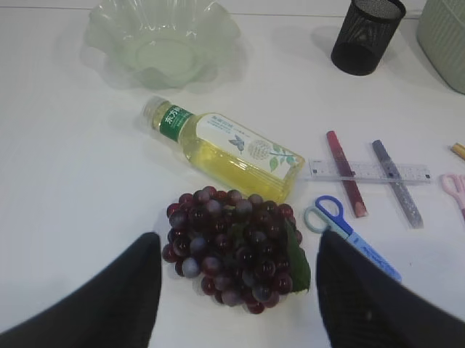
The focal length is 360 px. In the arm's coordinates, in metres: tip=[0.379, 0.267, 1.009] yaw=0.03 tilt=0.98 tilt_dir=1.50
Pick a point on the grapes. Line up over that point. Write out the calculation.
Grapes: at (232, 246)
Going straight down, the gripper lands: below the image
Offset right in the image ≈ 0.029 m
Offset up in the image ≈ 0.087 m
Image right, in the arm's axes = (cos(yaw), sin(yaw)) = (cos(0.03), sin(0.03)) = (1.000, 0.030)
Image up, in the arm's axes = (-sin(yaw), cos(yaw)) = (-0.030, 1.000)
Move = offset right * image right + offset up * image up = 0.029 * (1.000, 0.030) + 0.087 * (-0.030, 1.000) = (0.026, 0.088) m
New position = tip + move = (0.379, 0.267) + (0.026, 0.088) = (0.405, 0.355) m
Distance to move = sqrt(0.026^2 + 0.088^2) = 0.092 m
Already lined up (within 0.02 m)? 0.092 >= 0.02, so no
